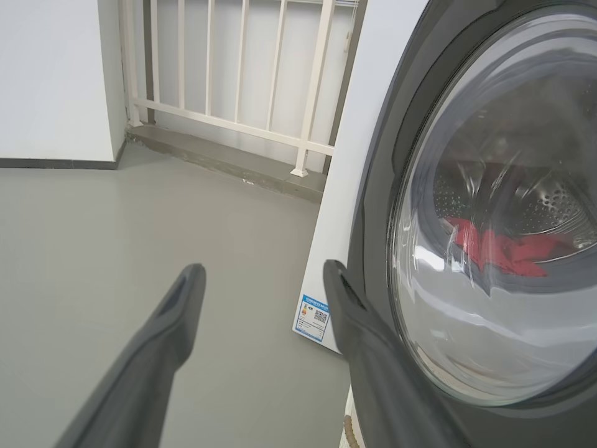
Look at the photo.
1. Estimate how far from the lens point (x=485, y=176) is. [meters]
Around 0.455 m
2. Point (x=251, y=208) or point (x=469, y=107): which one is nearer the camera?
Point (x=469, y=107)
3. I'd like the distance from the camera to point (x=108, y=81). [meters]
Around 1.045 m
4. Give an estimate of the distance between point (x=469, y=107) and point (x=485, y=176). [meters]
Around 0.110 m
5. From the camera, how far is point (x=154, y=167)? [meters]
Around 1.171 m
